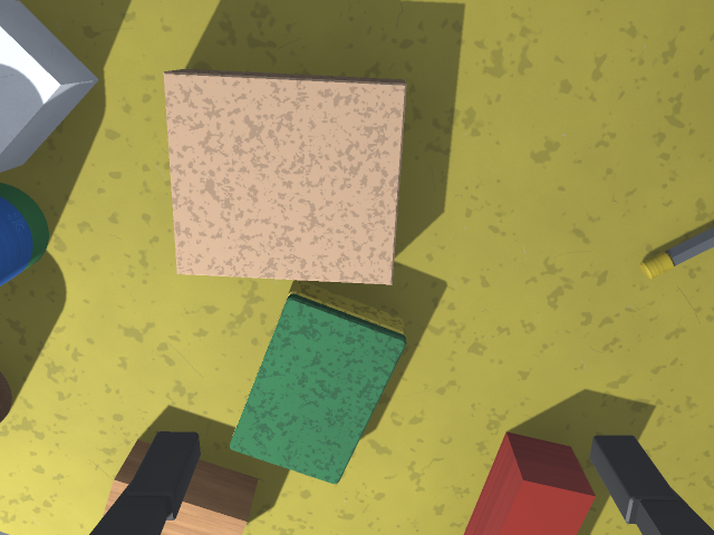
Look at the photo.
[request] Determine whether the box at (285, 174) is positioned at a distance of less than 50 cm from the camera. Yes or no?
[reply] yes
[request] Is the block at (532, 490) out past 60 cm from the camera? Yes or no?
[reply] no
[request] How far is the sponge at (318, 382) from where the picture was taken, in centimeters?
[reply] 28.6
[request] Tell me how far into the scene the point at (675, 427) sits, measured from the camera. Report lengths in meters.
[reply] 0.320
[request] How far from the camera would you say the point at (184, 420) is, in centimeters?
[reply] 32.5
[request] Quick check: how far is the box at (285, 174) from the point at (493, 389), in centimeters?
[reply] 16.1
